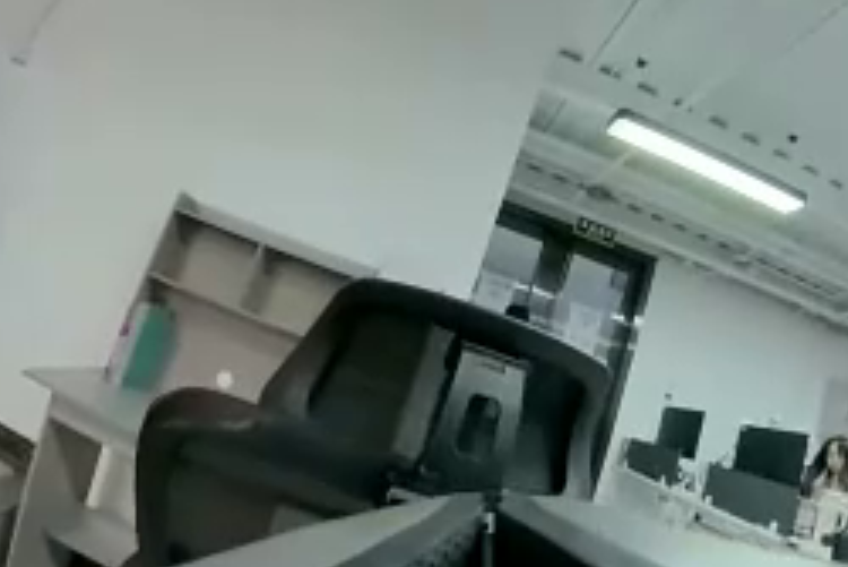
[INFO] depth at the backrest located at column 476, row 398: 39 centimetres
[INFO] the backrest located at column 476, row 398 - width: 15 centimetres
